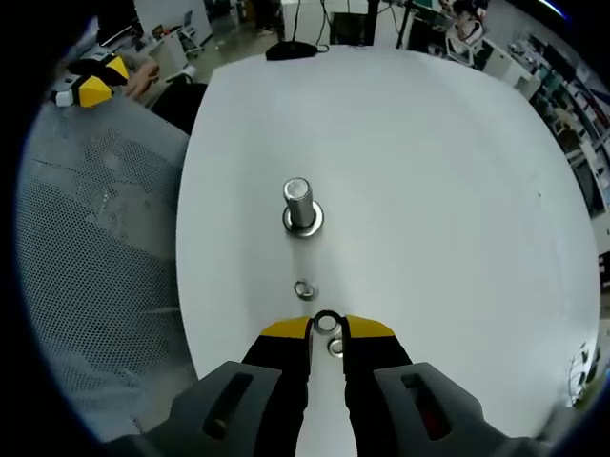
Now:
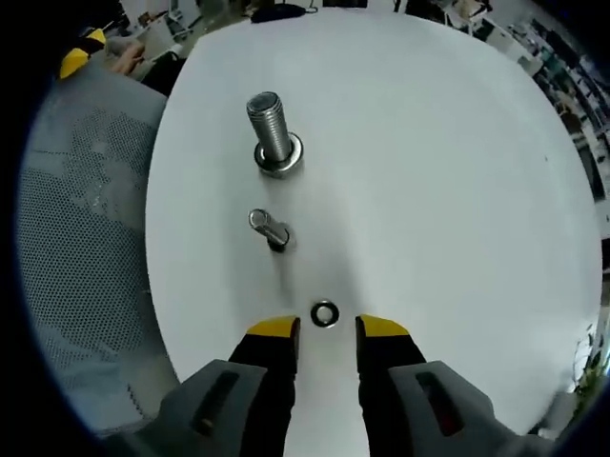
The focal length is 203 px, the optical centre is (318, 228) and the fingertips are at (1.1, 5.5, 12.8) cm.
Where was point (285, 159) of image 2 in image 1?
[309, 225]
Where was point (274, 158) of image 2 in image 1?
[300, 224]
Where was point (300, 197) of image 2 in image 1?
[321, 254]
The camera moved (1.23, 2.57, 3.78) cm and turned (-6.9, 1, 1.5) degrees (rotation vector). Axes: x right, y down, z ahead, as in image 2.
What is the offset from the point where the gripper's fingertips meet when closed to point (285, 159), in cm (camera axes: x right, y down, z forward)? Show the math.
Match in image 1: (309, 225)
Lens distortion: too large to triangulate
Estimated depth ≈ 13.7 cm
Right of the camera ≈ -2.4 cm
Down from the camera ≈ -4.9 cm
Offset = (right, down, depth) − fingertips = (-2.4, -4.9, 13.7) − (1.1, 5.5, 12.8) = (-3.5, -10.4, 0.9) cm
Is that point where the fingertips would close? no
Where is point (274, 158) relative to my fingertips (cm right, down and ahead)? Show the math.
Match in image 1: (300, 224)
Lens distortion: too large to triangulate
Estimated depth ≈ 13.3 cm
Right of the camera ≈ -3.0 cm
Down from the camera ≈ -4.9 cm
Offset = (right, down, depth) − fingertips = (-3.0, -4.9, 13.3) − (1.1, 5.5, 12.8) = (-4.1, -10.4, 0.5) cm
Is that point where the fingertips would close? no
